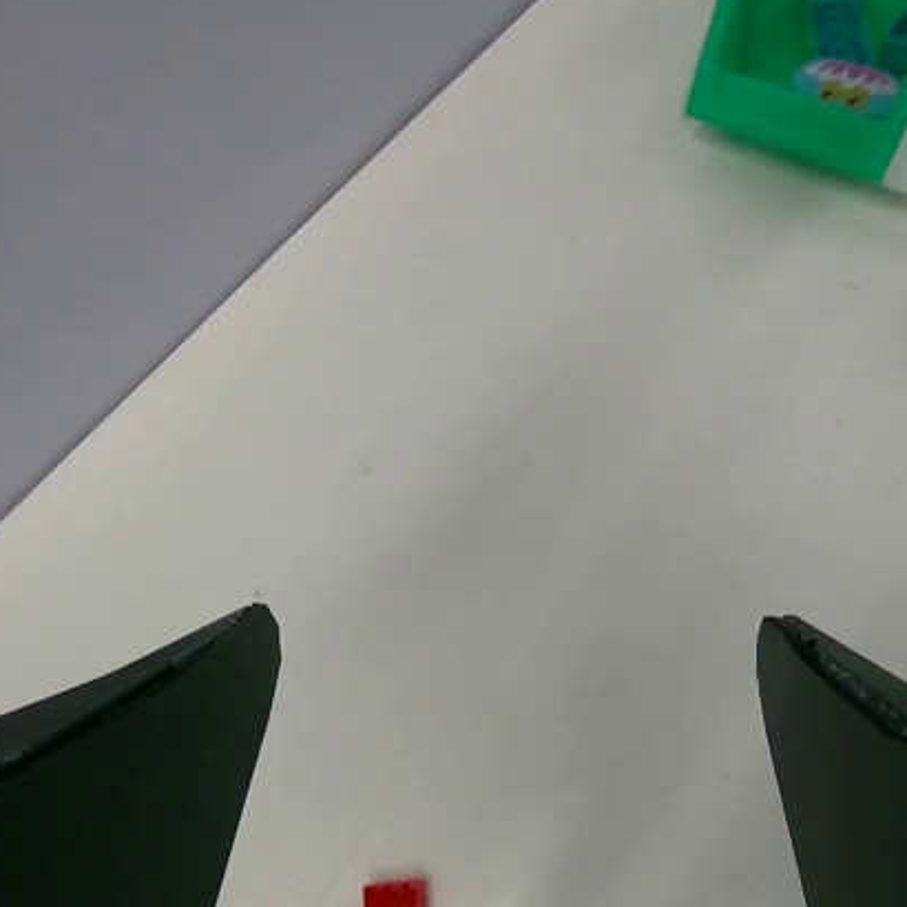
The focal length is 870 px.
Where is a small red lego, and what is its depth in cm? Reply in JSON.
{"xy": [388, 901], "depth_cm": 35.2}
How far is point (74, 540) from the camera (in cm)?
44.3
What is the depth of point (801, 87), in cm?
49.1
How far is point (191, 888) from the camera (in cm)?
11.6
